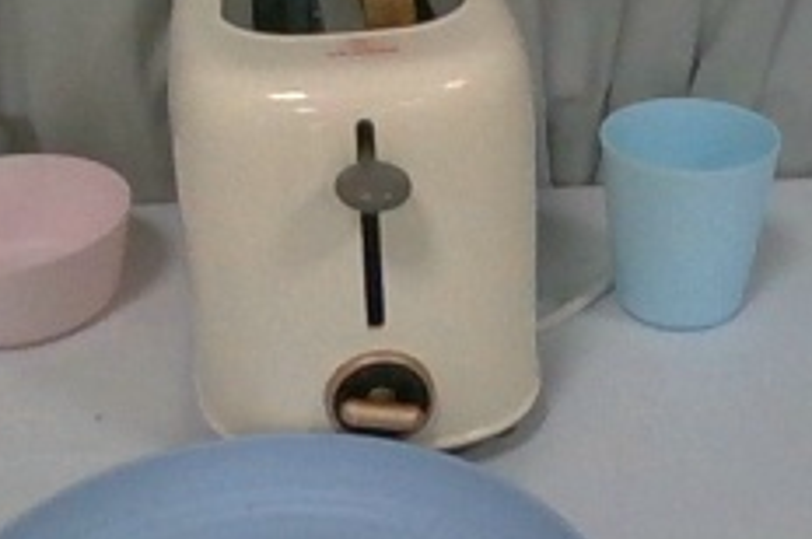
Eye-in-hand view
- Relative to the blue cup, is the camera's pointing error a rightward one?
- no
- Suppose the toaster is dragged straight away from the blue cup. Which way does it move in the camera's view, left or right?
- left
